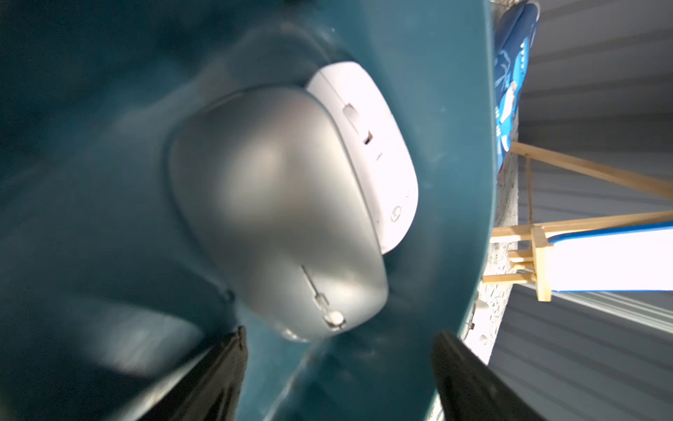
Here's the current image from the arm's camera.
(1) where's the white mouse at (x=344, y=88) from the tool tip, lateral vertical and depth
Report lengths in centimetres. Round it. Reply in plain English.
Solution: In the tool frame, the white mouse at (x=344, y=88) is offset from the fingertips by 0 cm to the right, 9 cm up and 5 cm forward.
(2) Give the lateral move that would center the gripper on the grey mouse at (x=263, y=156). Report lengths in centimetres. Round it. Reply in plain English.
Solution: Measured left/right from the fingertips, the grey mouse at (x=263, y=156) sits 2 cm to the left.
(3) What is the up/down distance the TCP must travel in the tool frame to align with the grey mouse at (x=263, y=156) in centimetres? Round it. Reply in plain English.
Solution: The gripper's vertical error to the grey mouse at (x=263, y=156), expressed in its own frame, is 7 cm up.
